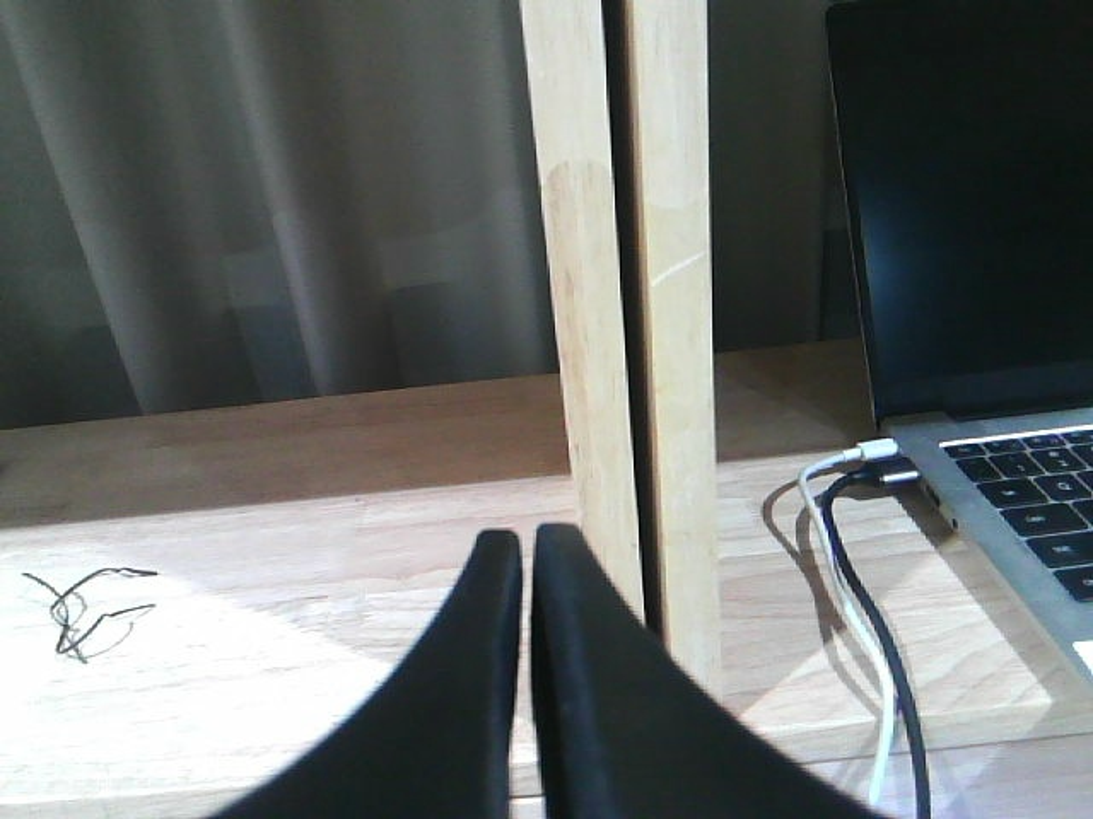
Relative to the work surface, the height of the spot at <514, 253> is 6 cm.
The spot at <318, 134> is 16 cm above the work surface.
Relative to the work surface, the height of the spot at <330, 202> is 11 cm.
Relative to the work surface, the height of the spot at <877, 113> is 16 cm.
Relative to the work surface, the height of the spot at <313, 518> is 0 cm.
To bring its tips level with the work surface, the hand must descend 17 cm.
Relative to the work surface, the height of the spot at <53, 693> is 0 cm.
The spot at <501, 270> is 5 cm above the work surface.
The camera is 25 cm above the work surface.
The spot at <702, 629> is 5 cm above the work surface.
